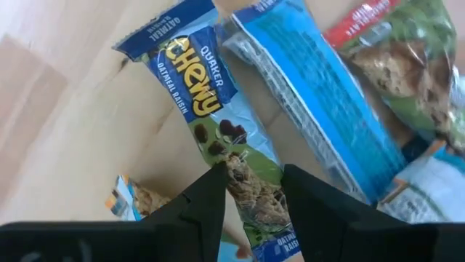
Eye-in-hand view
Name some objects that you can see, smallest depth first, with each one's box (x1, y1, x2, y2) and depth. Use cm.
1. white blue snack wrapper: [378, 146, 465, 223], 8.7 cm
2. white blue snack wrapper: [220, 0, 405, 204], 9.6 cm
3. green red snack bar: [324, 0, 465, 151], 9.6 cm
4. white blue snack wrapper: [105, 175, 252, 262], 11.3 cm

